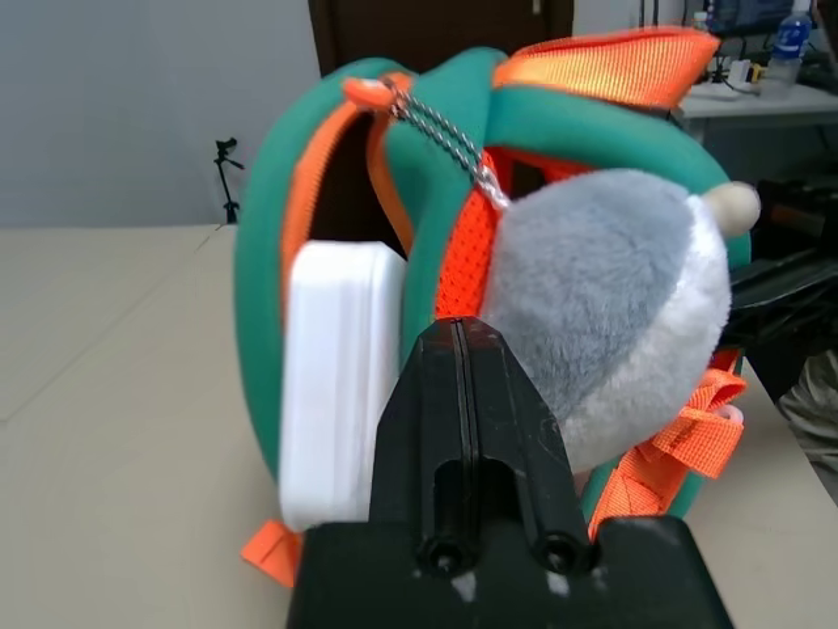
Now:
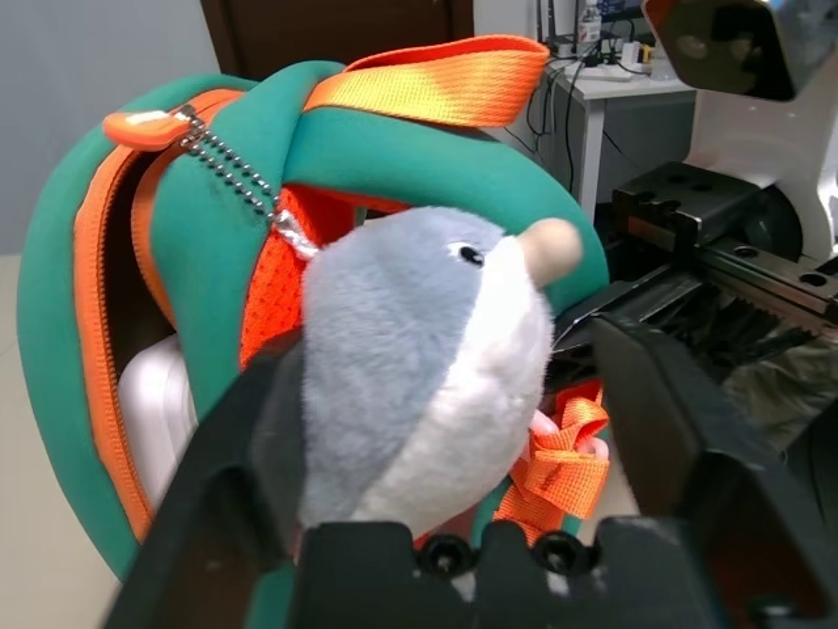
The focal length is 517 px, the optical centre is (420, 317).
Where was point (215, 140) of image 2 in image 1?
[423, 107]
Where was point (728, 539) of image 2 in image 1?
on the gripper
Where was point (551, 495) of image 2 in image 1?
[680, 453]
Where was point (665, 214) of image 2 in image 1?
[817, 200]
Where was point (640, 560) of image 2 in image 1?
on the gripper
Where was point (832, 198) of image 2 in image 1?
out of view
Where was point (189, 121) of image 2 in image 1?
[399, 96]
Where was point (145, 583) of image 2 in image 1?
on the gripper
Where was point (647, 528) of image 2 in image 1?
on the gripper
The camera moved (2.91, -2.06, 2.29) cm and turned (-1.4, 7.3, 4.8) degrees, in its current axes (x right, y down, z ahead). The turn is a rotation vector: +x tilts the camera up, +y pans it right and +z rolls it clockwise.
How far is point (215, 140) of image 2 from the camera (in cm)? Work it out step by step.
In image 1: (423, 107)
Lens distortion: small
Corrected for the turn = (423, 107) rotated by (1.4, -7.3, -4.8) degrees = (338, 93)
Shift in x = 338 - 215 = 123 px
Pixels from centre = 338 - 420 = -82 px
Depth = (focal length × move right - pixels from centre × move ahead) / shift = (517 × 2.91 - (-82) × 2.29) / 123 = (1504.47 - (-187.78)) / 123 = 1692.25 / 123 = 13.8 cm
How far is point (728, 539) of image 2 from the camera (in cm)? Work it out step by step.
In image 1: it moves with the camera, so can't triangulate
Depth ≈ 7.8 cm
